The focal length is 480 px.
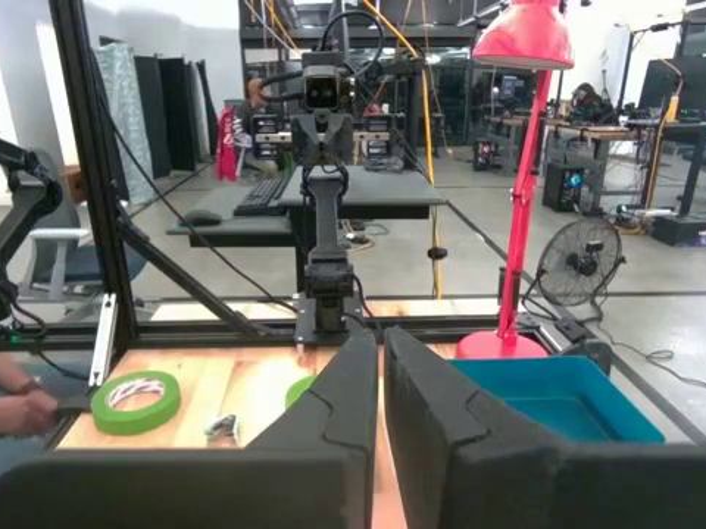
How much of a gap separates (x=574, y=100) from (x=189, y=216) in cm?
473.9

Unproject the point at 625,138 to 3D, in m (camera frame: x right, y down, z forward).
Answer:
(2.457, -1.134, 4.372)

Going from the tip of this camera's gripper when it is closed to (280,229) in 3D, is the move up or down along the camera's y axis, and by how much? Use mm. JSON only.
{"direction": "up", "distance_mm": 113}

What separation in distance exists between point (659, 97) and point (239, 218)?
4073 mm

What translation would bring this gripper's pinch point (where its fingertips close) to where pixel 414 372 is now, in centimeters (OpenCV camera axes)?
(0.4, -0.1, -2.7)

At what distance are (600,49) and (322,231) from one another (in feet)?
18.73

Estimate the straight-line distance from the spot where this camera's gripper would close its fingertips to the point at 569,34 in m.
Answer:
0.60

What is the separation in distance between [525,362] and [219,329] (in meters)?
0.52

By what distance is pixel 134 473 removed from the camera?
1.33 inches

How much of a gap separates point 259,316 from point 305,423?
88.6 cm

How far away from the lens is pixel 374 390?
74mm

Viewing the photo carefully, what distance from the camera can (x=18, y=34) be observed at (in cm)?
459.2

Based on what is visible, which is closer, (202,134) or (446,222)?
(446,222)

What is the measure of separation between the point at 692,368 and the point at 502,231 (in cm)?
209.4

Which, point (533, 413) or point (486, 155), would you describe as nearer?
point (533, 413)

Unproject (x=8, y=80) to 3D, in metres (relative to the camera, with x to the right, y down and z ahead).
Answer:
(-3.384, -1.811, 4.525)

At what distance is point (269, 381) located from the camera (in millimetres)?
736

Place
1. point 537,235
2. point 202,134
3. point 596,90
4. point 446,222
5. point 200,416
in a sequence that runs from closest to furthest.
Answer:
point 200,416, point 537,235, point 446,222, point 596,90, point 202,134

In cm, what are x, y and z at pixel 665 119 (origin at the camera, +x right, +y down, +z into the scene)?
(258.0, -119.7, 401.3)

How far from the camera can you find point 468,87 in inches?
229.27

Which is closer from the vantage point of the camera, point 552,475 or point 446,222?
point 552,475

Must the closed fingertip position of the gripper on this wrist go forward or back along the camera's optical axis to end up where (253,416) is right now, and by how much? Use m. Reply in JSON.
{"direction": "forward", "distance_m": 0.547}

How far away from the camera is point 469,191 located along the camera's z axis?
5.50 metres

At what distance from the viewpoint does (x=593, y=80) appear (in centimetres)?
540.2

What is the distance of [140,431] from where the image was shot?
621 mm

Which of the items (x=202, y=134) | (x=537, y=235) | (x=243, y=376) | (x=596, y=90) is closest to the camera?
(x=243, y=376)

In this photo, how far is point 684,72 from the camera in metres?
3.89
